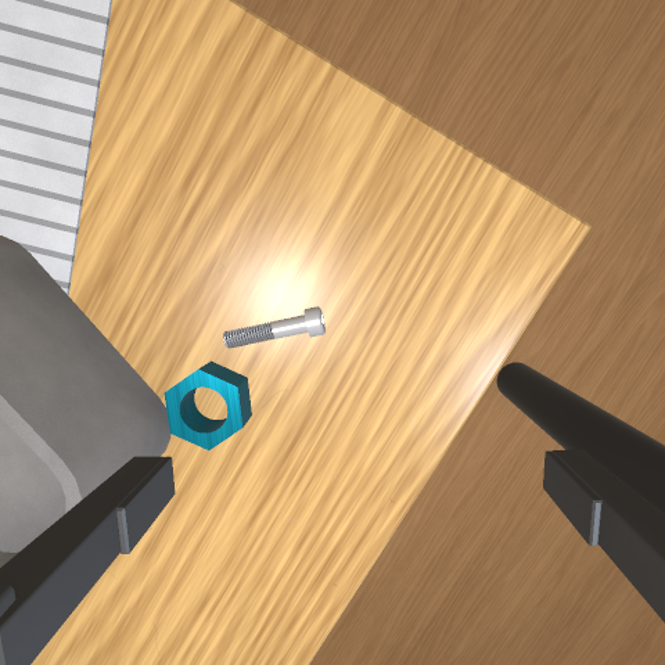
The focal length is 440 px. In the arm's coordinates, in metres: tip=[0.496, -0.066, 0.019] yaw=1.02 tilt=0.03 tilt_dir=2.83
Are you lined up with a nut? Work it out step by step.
Nut: at (196, 421)
Spot straight below the gripper: (359, 375)
Error right in the picture ≈ -0.090 m
Error up in the picture ≈ -0.022 m
Picture right, in the arm's axes = (cos(yaw), sin(yaw)) = (cos(1.02), sin(1.02)) = (0.523, 0.852)
Picture up, in the arm's axes = (-sin(yaw), cos(yaw)) = (-0.852, 0.523)
Move = error right × picture right + error up × picture up = -0.090 × (0.523, 0.852) + (-0.022) × (-0.852, 0.523) = (-0.028, -0.088) m
Goal = tip + move = (0.496, -0.066) + (-0.028, -0.088) = (0.468, -0.154) m
Length of the move = √((-0.028)² + (-0.088)²) = 0.092 m
Lined up (within 0.02 m)? 0.092 ≥ 0.02, so no
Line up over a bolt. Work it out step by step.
Bolt: at (277, 329)
Spot straight below the gripper: (359, 375)
Error right in the picture ≈ -0.043 m
Error up in the picture ≈ 0.029 m
Picture right, in the arm's axes = (cos(yaw), sin(yaw)) = (cos(1.02), sin(1.02)) = (0.523, 0.852)
Picture up, in the arm's axes = (-sin(yaw), cos(yaw)) = (-0.852, 0.523)
Move = error right × picture right + error up × picture up = -0.043 × (0.523, 0.852) + 0.029 × (-0.852, 0.523) = (-0.047, -0.021) m
Goal = tip + move = (0.496, -0.066) + (-0.047, -0.021) = (0.449, -0.087) m
Length of the move = √((-0.047)² + (-0.021)²) = 0.051 m
Lined up before the move (within 0.02 m)? 0.051 ≥ 0.02, so no
